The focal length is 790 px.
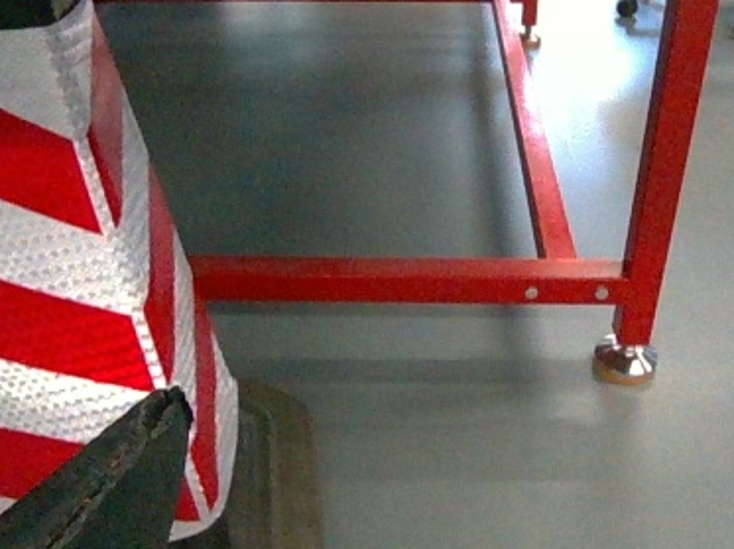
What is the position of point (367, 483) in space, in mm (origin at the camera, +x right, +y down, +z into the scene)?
(1, 224, 860)

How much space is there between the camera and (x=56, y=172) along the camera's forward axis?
21.02 inches

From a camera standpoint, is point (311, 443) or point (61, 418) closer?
point (61, 418)

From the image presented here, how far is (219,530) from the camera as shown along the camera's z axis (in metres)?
0.71

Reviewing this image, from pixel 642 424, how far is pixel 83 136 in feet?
2.25

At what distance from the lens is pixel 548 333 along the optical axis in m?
1.05

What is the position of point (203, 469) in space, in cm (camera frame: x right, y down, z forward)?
(-13.5, 16.2, 67.7)

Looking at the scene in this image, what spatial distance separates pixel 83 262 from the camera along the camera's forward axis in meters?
0.56

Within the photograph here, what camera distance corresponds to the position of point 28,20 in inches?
19.46

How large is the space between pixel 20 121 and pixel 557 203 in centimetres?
72.0

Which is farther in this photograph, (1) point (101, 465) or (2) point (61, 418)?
(2) point (61, 418)

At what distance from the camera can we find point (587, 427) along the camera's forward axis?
90.6 cm

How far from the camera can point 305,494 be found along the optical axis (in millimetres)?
815

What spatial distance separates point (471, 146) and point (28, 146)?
1.14 m

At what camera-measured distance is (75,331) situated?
58.6 centimetres

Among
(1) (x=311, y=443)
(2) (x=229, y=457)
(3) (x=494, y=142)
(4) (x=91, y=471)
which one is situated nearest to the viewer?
(4) (x=91, y=471)

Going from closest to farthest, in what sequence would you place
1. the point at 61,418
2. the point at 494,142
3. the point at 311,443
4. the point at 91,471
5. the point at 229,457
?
1. the point at 91,471
2. the point at 61,418
3. the point at 229,457
4. the point at 311,443
5. the point at 494,142

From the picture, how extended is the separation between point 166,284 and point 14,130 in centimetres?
17.3

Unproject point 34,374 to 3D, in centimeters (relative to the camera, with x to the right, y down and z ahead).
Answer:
(-24.0, 7.2, 59.7)

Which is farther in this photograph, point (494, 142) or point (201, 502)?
point (494, 142)

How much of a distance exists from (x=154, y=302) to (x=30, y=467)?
160 millimetres

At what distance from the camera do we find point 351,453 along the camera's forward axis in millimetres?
894

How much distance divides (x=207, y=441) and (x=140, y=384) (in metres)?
0.10
